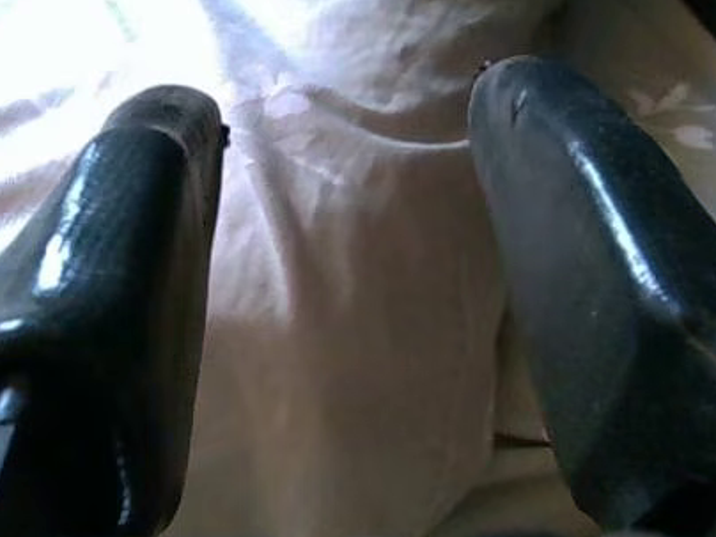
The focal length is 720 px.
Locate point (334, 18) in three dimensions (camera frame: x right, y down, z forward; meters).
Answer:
(-0.013, -0.127, 0.354)

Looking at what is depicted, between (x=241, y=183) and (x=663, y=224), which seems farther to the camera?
(x=241, y=183)

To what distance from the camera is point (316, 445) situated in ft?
0.911

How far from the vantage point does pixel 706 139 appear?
43.6cm

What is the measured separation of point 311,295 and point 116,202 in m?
0.205

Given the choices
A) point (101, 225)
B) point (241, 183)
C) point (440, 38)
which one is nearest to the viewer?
point (101, 225)

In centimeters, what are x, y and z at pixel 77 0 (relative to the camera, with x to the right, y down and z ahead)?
(-18.4, -17.4, 44.7)

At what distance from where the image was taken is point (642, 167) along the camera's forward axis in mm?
65

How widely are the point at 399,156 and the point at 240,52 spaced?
0.108 meters

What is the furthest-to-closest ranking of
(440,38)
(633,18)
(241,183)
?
(633,18) → (440,38) → (241,183)

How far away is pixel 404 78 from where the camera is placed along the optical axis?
32.4 cm

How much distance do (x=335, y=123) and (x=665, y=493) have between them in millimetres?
258

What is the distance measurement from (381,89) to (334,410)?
0.143 m

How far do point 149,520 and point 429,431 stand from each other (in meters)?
0.237

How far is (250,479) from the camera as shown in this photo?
30.0 centimetres

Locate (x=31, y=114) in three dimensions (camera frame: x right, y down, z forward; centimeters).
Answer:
(-17.8, -8.4, 37.6)

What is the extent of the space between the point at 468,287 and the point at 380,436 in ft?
0.248

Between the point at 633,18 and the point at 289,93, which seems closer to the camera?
the point at 289,93

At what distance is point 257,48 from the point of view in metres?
0.345

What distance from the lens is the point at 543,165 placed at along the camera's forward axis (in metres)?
0.073

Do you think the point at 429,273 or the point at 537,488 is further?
the point at 537,488

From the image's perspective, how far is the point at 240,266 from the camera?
0.913 feet

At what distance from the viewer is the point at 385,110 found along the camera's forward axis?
311mm
